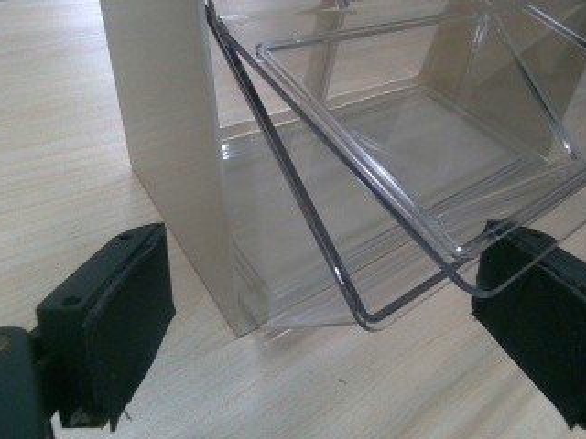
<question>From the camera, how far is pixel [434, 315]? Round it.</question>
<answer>19 centimeters</answer>
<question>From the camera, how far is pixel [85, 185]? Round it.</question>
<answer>22 centimeters</answer>
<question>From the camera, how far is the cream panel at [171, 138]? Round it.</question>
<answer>15 centimeters</answer>
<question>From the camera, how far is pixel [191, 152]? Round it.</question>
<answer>14 centimeters</answer>
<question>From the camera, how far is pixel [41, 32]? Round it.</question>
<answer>32 centimeters</answer>
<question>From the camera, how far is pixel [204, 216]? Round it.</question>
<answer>15 centimeters</answer>
